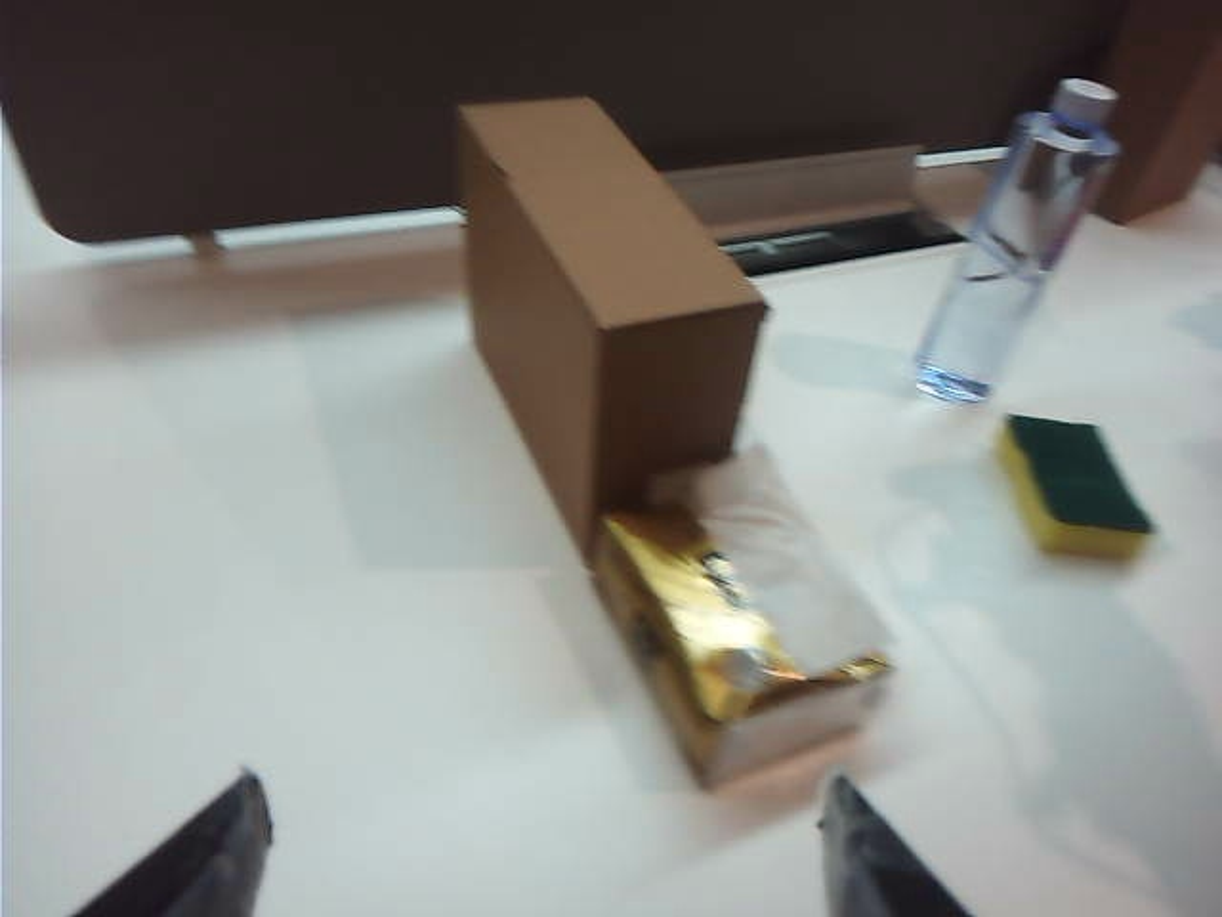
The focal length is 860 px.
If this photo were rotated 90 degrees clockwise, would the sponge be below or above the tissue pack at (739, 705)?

below

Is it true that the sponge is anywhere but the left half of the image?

yes

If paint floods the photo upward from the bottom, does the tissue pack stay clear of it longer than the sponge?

no

